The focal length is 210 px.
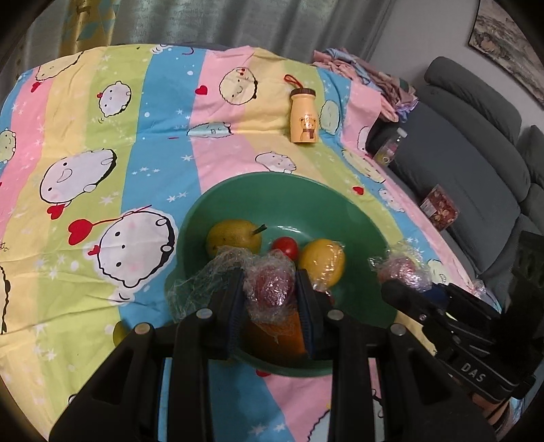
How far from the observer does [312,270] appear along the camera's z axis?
203 millimetres

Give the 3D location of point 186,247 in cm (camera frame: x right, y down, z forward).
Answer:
(-6.6, 2.0, 15.0)

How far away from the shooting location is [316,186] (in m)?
0.243

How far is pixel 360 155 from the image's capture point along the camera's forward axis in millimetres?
630

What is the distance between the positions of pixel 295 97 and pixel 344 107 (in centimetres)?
22.3

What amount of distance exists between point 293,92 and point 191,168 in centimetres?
31.6

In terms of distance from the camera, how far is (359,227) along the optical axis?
23.2 cm

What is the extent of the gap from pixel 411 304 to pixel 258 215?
0.188 meters

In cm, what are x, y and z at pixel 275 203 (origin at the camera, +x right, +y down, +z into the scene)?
(0.3, -2.2, 24.9)

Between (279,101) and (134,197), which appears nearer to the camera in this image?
(134,197)

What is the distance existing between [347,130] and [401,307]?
25.10 inches

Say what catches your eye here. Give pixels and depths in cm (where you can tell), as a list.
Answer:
- yellow bear-print bottle (303, 117): 44.0 cm
- green bowl (238, 197): 21.8 cm
- yellow pear (233, 236): 18.1 cm
- grey sofa (476, 153)
- small green fruit (119, 335): 12.6 cm
- wrapped lemon (323, 260): 20.3 cm

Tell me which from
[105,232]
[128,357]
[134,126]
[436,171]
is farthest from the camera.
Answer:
[436,171]

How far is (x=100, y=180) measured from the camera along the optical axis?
23.8 cm

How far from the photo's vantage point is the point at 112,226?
0.661 feet

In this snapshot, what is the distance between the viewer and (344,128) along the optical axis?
0.607 meters

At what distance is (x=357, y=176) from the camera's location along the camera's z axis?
47.8cm

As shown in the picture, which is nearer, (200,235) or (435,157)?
(200,235)
